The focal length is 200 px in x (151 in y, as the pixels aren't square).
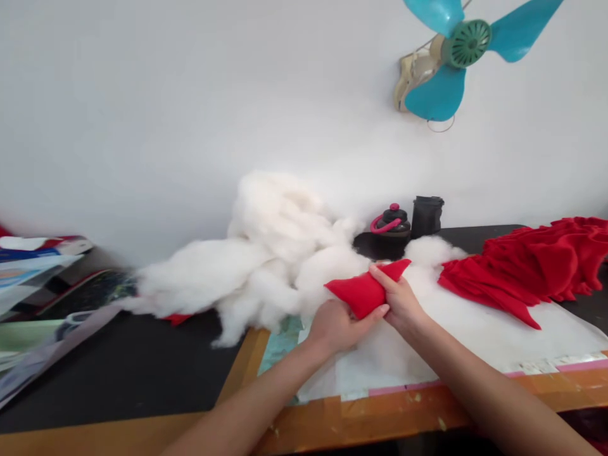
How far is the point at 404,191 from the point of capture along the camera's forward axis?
0.583 metres

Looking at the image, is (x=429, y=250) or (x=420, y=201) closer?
(x=429, y=250)

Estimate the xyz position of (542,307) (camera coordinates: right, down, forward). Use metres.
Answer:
(0.475, 0.216, 0.298)

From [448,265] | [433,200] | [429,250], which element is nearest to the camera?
[448,265]

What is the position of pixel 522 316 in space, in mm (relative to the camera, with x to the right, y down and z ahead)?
(391, 216, 276)

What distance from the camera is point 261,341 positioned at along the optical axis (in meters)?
0.374

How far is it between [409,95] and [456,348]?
1.759 ft

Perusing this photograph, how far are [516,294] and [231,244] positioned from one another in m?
0.591

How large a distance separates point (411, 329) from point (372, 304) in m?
0.069

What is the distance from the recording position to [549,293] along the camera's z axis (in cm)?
27.6

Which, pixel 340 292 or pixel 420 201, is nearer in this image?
pixel 340 292

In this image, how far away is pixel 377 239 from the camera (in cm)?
67.3

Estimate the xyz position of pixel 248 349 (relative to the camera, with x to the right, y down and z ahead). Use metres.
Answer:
(-0.087, 0.270, 0.367)

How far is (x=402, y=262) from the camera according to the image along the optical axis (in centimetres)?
31.5

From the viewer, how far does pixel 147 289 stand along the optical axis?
0.475m

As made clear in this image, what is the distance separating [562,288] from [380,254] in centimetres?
45.7

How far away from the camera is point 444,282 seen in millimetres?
384

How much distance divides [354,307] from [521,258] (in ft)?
1.240

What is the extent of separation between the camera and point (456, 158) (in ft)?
1.649

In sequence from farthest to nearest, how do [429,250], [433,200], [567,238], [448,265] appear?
1. [433,200]
2. [429,250]
3. [448,265]
4. [567,238]

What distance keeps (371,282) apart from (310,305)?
132 mm

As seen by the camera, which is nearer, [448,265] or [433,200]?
[448,265]

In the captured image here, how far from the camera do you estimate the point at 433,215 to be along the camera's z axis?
1.690ft
